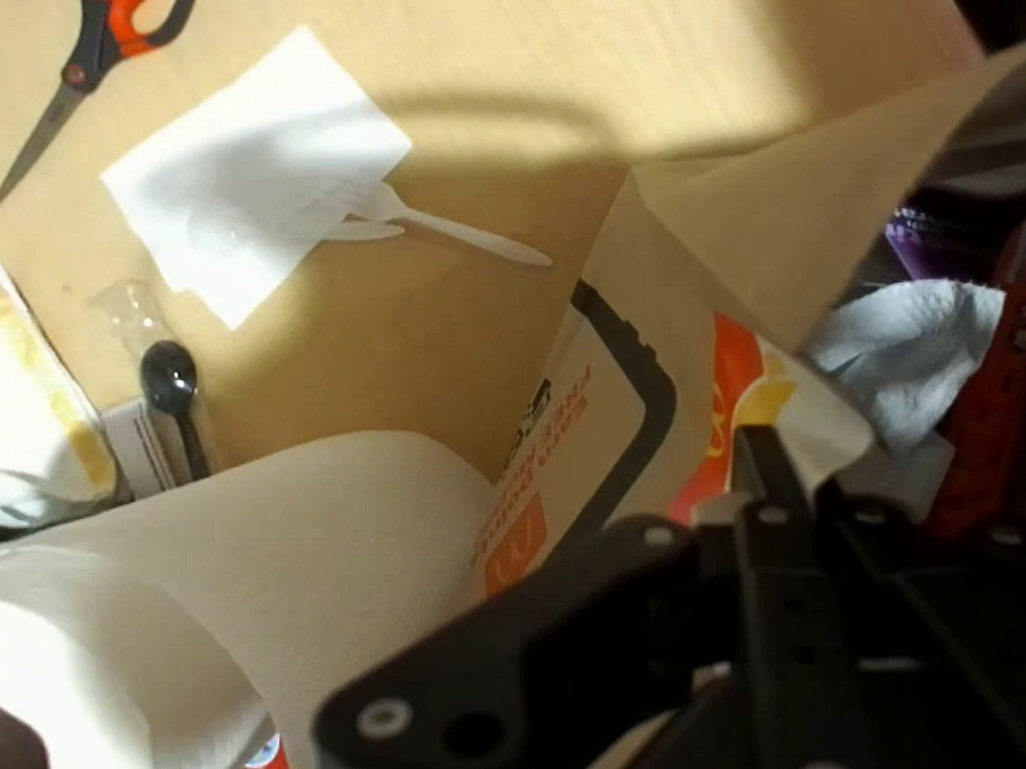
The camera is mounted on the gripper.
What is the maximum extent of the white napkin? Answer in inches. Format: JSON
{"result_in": 6.9}
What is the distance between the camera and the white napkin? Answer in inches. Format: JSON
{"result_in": 20.4}
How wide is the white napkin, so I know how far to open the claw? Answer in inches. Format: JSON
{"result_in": 4.5}
